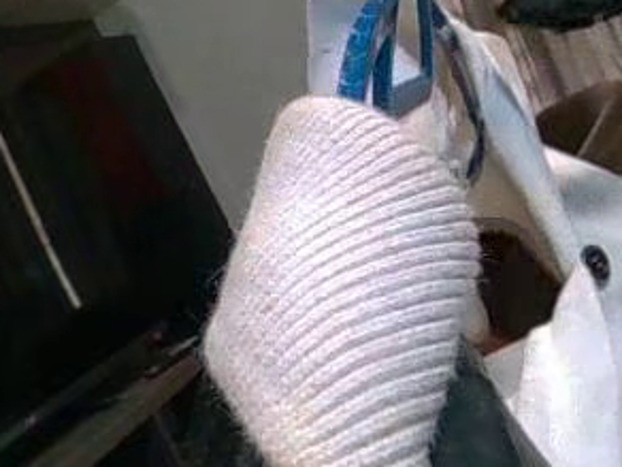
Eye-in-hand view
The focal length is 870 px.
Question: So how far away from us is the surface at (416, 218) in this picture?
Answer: 6.8 cm

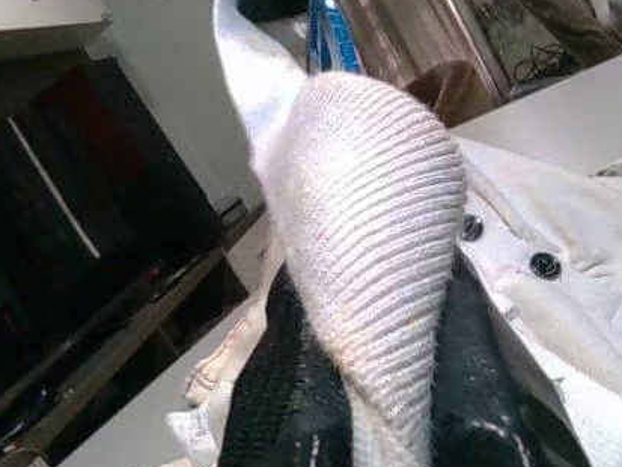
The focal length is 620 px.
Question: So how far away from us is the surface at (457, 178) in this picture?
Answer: 6.7 cm

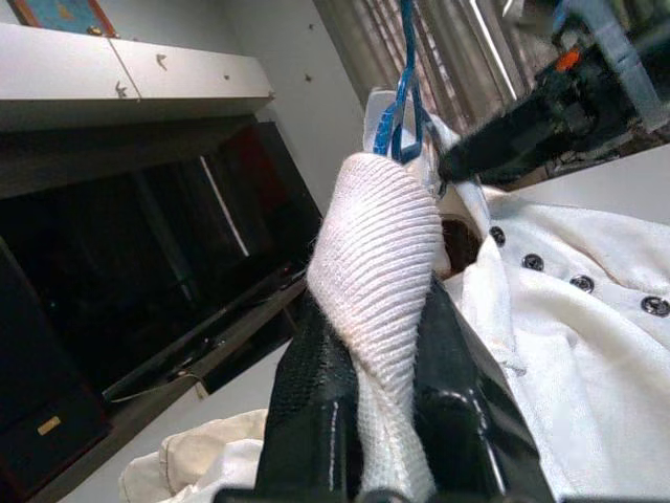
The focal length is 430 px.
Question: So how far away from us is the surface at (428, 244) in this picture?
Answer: 6.7 cm

